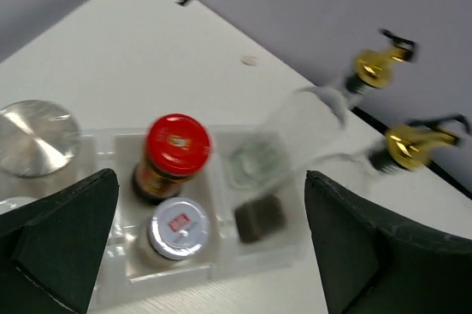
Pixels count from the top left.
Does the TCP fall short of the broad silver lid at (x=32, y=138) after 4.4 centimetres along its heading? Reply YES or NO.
YES
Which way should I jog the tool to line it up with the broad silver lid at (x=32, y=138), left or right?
left
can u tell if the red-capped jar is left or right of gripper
left
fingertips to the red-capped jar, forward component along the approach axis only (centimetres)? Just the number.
12.1
